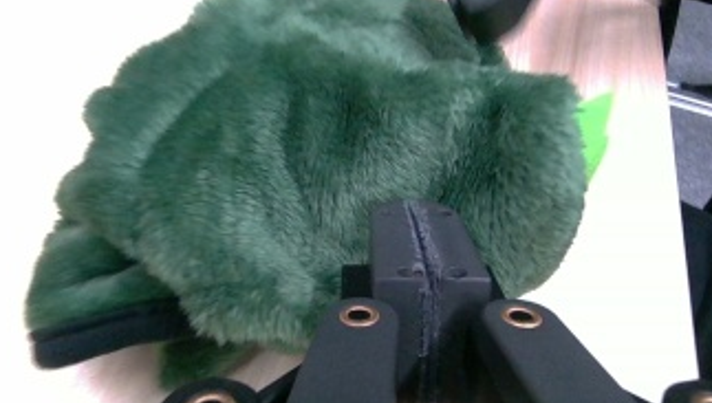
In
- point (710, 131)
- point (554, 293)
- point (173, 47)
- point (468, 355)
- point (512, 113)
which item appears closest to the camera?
point (468, 355)

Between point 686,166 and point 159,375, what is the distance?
3.909ft

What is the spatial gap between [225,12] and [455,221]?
87mm

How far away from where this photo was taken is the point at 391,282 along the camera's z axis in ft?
0.253

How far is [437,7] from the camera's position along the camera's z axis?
0.139 meters

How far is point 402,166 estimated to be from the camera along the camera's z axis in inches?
4.54

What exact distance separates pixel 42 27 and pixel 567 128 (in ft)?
0.814

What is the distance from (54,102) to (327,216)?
0.523 feet

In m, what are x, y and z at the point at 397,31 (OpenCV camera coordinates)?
(0.012, -0.049, 0.138)

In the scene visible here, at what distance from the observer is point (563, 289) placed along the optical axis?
0.175 metres

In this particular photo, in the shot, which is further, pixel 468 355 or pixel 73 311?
pixel 73 311

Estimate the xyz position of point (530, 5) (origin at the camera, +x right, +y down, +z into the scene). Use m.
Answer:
(0.047, -0.053, 0.128)

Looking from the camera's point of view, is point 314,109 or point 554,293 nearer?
point 314,109

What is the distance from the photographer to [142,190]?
11.5cm

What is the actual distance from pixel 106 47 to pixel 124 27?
1.6cm

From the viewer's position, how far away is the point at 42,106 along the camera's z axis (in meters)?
0.208

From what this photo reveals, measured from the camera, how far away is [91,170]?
0.119m

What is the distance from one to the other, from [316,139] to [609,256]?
132 mm

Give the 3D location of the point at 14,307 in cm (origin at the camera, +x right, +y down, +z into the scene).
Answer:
(-11.2, 3.5, 15.9)

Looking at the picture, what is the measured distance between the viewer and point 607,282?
178mm

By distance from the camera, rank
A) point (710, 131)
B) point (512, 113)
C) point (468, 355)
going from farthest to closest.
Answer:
point (710, 131) → point (512, 113) → point (468, 355)

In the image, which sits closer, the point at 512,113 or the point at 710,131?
the point at 512,113

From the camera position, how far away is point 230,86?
0.408ft
